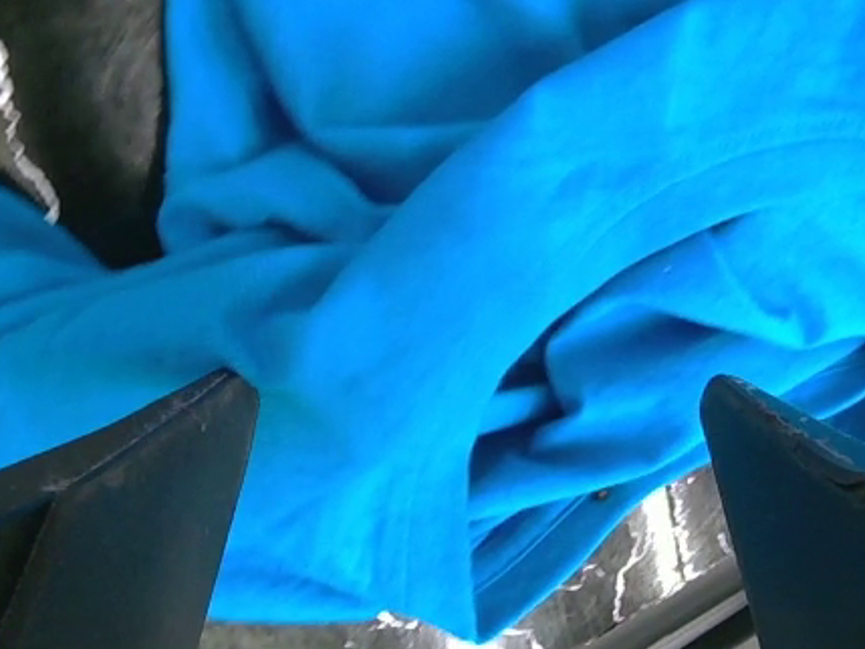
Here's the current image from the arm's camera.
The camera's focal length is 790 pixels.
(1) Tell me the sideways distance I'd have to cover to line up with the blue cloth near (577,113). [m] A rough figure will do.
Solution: right by 0.02
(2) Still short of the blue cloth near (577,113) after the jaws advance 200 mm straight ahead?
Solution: no
